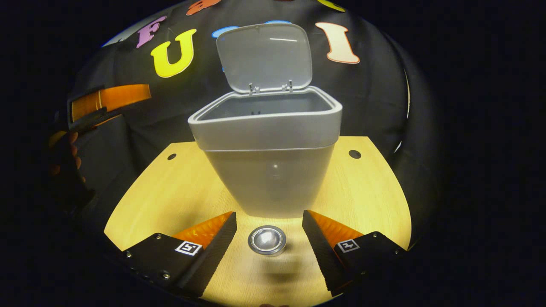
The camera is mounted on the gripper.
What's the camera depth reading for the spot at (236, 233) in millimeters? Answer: Roughly 278 mm
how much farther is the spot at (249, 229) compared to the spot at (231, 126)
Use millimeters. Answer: Roughly 151 mm
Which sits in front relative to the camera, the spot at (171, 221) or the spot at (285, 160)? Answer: The spot at (285, 160)
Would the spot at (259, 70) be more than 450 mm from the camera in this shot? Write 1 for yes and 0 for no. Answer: 0
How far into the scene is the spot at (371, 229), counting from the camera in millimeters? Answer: Roughly 228 mm
